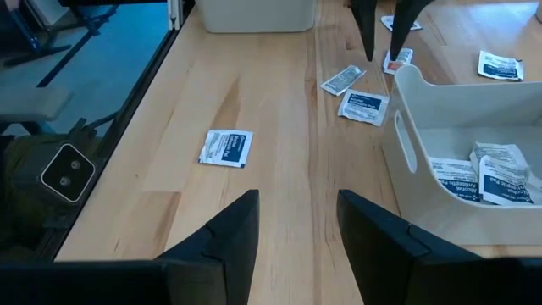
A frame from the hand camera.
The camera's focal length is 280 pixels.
- How far should the end effector advance along its axis to be level with the small antibiotic ointment packet near <226, 146>, in centimeters?
- about 18.3 cm
- If you want to line up with the small antibiotic ointment packet near <226, 146>, is it a left or a right move?
- left
